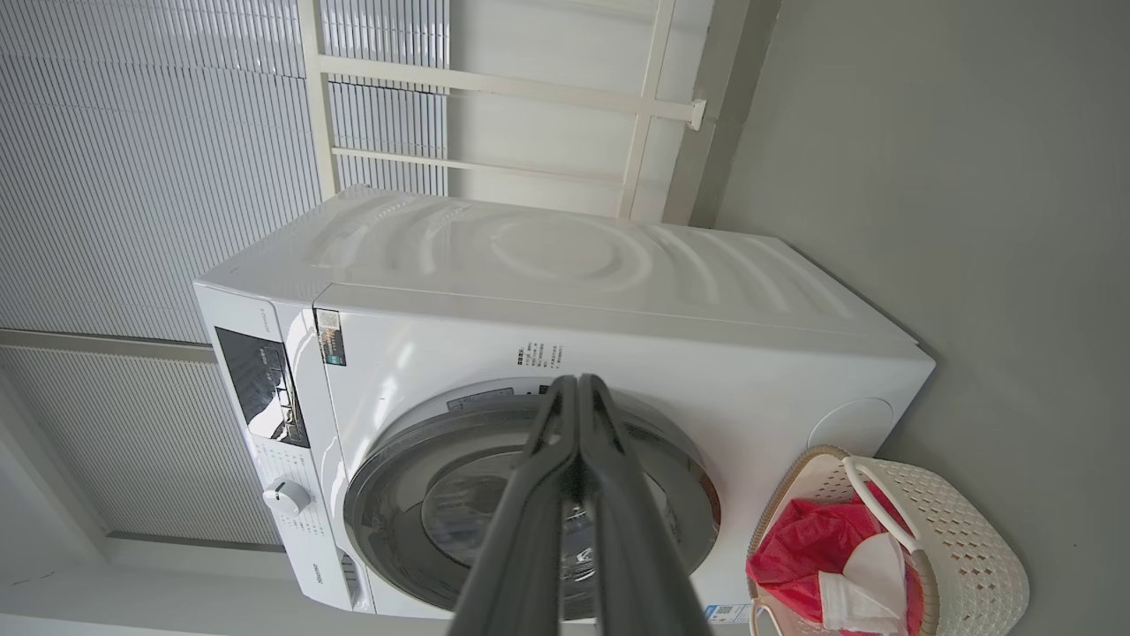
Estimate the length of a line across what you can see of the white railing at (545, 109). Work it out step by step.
Real span ≈ 97.8 cm
Opposite edges: (309, 109), (704, 109)
Span in pixels = 704 - 309 = 395 px
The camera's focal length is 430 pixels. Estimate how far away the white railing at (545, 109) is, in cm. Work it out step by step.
Depth = focal length * real span / span in pixels = 430 * 97.8 / 395 = 106.5 cm
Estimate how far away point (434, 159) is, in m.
1.21
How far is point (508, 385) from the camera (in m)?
0.46
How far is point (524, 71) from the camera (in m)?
1.12
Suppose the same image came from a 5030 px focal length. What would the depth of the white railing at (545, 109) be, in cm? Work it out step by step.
Depth = focal length * real span / span in pixels = 5030 * 97.8 / 395 = 1245.4 cm
